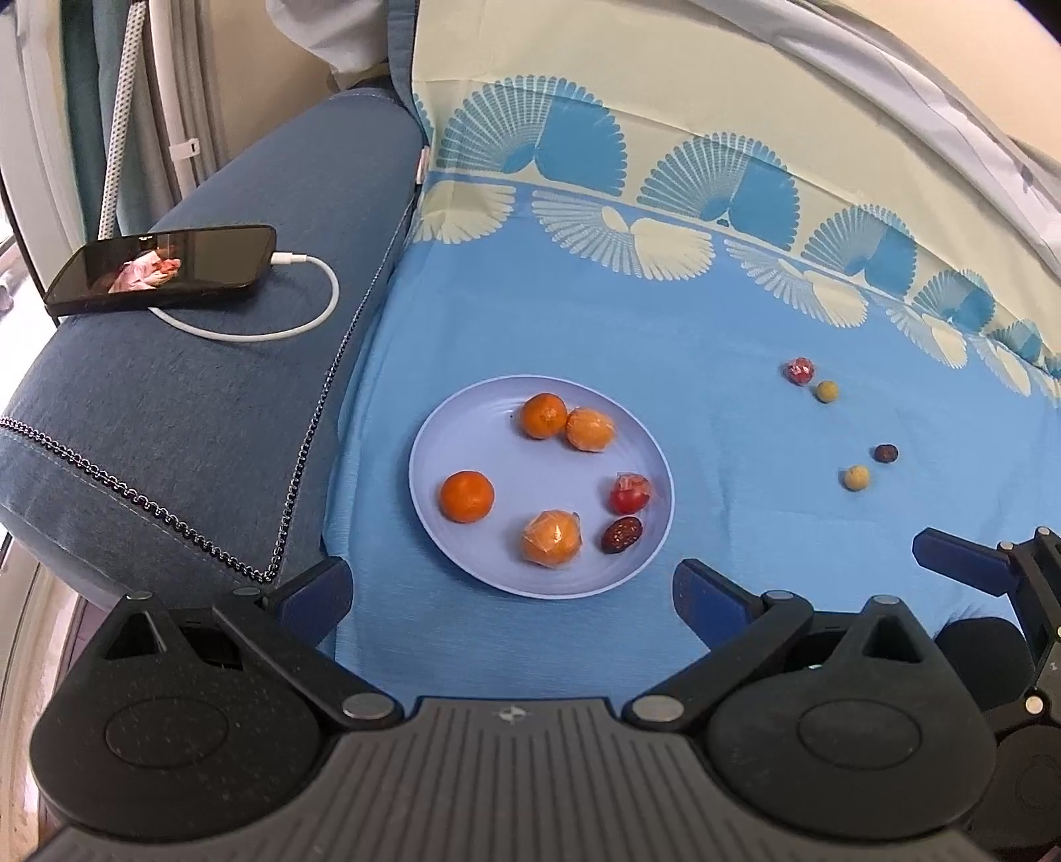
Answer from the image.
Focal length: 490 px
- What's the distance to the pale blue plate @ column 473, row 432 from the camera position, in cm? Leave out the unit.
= 39.5
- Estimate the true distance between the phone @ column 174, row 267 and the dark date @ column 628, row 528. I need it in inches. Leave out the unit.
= 13.8
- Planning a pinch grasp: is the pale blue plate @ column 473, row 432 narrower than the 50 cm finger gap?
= yep
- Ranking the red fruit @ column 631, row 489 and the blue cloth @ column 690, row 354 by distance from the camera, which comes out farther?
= blue cloth
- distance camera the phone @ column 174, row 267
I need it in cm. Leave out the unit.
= 23.4
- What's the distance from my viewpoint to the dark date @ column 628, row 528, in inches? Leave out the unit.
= 13.5
